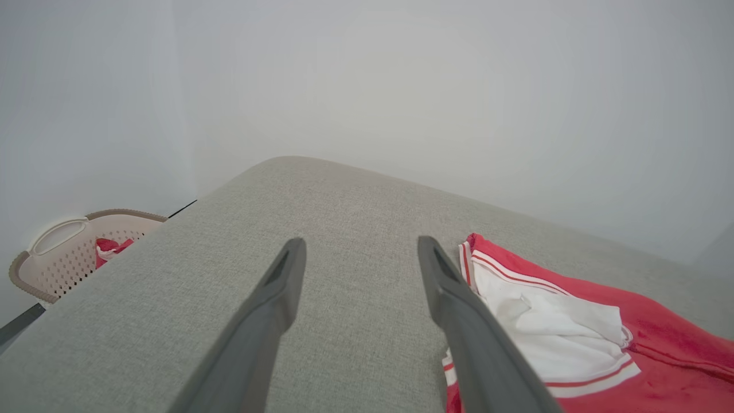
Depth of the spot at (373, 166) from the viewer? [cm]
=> 67.8cm
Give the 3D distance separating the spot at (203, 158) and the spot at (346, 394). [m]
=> 0.785m
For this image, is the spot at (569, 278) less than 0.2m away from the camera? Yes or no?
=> No
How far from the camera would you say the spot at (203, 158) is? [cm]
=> 79.5cm
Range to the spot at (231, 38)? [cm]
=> 60.2cm
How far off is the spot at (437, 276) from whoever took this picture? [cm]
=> 8.1cm
